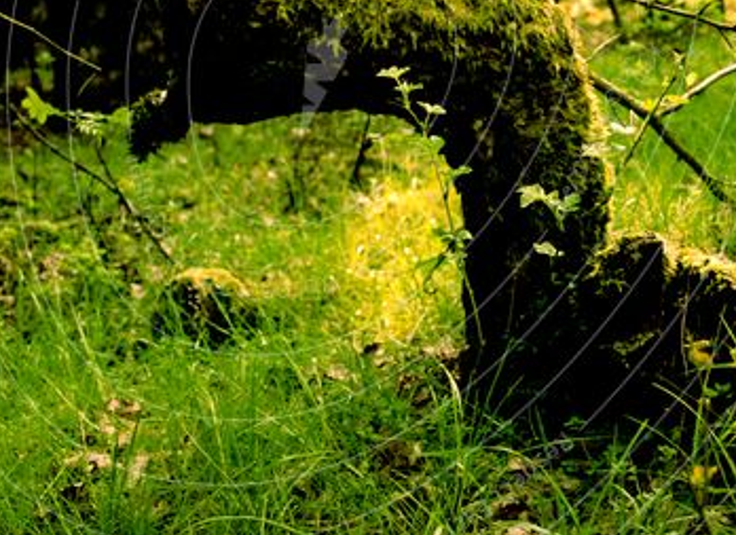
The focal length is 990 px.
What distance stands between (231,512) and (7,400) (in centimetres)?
103

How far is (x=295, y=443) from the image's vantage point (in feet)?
9.14

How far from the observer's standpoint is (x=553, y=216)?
110 inches

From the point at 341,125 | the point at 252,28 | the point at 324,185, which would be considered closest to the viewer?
the point at 252,28

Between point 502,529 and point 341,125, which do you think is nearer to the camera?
point 502,529

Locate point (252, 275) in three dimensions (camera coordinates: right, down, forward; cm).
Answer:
(-50, 3, 428)

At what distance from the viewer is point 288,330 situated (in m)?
3.55

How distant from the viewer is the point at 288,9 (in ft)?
8.12

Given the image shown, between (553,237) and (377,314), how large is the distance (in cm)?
94

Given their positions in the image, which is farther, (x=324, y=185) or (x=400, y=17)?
(x=324, y=185)

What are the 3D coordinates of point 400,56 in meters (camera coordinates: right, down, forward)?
(0.09, -0.57, 2.62)

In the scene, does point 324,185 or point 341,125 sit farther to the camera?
point 341,125

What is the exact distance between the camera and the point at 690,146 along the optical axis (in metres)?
4.63

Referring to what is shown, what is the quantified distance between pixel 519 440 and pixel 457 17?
1.16 m

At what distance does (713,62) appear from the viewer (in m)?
5.92

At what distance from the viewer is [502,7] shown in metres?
2.69

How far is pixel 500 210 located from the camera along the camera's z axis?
2.84m

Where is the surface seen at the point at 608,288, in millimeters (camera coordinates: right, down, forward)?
(636, 47, 2692)

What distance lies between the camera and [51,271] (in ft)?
15.4

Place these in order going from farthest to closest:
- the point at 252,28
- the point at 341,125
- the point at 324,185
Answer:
1. the point at 341,125
2. the point at 324,185
3. the point at 252,28

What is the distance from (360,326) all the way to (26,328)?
4.68 ft

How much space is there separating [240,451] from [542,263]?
0.99 metres

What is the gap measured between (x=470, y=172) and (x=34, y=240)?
310 centimetres
